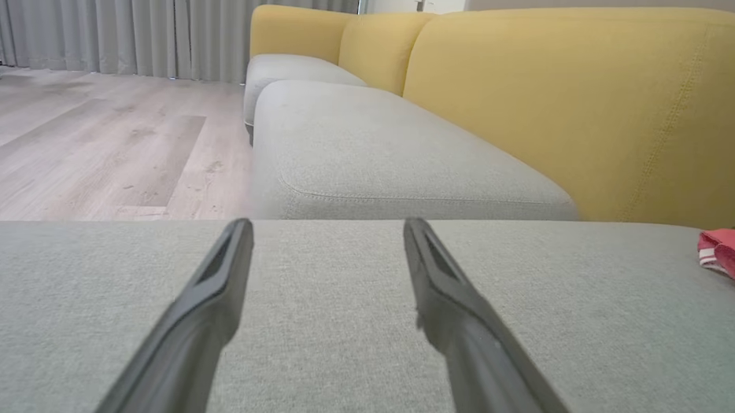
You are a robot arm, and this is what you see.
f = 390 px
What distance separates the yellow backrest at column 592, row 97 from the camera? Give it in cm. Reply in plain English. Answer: The image puts the yellow backrest at column 592, row 97 at a depth of 75.2 centimetres.
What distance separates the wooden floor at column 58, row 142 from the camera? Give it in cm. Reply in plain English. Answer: The image puts the wooden floor at column 58, row 142 at a depth of 144.0 centimetres.
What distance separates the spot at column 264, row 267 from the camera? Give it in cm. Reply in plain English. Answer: The image puts the spot at column 264, row 267 at a depth of 29.6 centimetres.
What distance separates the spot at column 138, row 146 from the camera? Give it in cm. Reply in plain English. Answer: The image puts the spot at column 138, row 146 at a depth of 153.1 centimetres.
